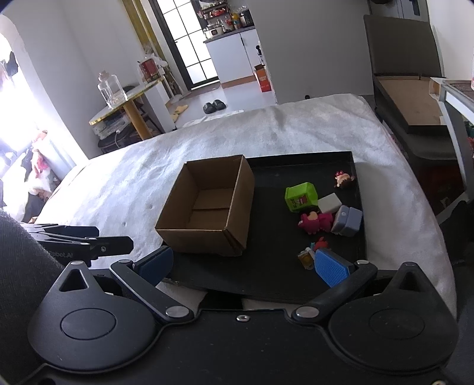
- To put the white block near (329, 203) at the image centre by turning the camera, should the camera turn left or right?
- right
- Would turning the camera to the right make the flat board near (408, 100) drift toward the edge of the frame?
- no
